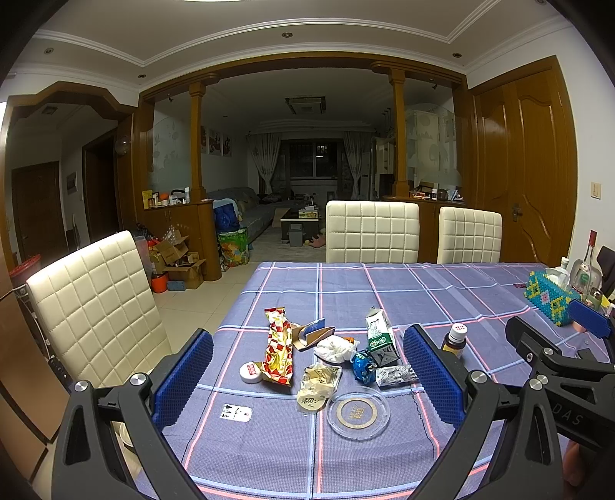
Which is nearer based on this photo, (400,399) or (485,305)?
(400,399)

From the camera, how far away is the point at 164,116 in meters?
2.21

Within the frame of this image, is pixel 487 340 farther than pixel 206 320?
No

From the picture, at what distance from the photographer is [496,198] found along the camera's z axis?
155.0 centimetres

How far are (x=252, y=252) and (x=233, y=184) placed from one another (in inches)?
96.43

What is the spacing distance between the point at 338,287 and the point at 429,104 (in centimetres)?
280.3

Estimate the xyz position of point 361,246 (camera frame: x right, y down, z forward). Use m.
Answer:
(0.219, -0.059, 0.943)

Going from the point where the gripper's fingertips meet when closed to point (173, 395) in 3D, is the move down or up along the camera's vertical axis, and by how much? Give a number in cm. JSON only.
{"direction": "down", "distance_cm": 1.8}

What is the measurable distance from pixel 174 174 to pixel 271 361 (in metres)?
2.80

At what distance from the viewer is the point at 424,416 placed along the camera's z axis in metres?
0.25

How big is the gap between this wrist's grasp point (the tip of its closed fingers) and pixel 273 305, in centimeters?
44.7

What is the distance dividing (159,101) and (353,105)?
10.720ft

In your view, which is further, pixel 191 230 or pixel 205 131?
pixel 205 131

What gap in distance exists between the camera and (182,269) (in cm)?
219.3

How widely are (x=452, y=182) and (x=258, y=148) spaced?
4.42 metres

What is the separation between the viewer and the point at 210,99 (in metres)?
2.84

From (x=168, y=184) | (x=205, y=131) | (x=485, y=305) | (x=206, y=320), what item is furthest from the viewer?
(x=205, y=131)

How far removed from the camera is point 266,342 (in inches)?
17.17

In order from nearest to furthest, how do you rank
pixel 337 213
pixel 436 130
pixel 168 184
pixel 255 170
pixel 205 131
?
pixel 337 213 < pixel 436 130 < pixel 168 184 < pixel 205 131 < pixel 255 170

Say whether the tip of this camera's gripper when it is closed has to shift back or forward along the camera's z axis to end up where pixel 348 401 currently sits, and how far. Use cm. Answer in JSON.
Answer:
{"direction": "forward", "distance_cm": 16.7}

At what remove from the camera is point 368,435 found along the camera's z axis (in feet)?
0.78

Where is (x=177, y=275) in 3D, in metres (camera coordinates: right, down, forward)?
(-1.393, 0.160, 2.245)

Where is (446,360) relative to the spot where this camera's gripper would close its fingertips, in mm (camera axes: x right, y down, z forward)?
(57, 6, -52)

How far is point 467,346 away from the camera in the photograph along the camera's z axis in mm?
375

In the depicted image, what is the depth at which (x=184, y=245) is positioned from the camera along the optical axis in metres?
2.27

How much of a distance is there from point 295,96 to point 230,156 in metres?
2.13

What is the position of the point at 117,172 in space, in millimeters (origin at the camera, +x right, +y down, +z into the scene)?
(-2276, -1061, 1982)
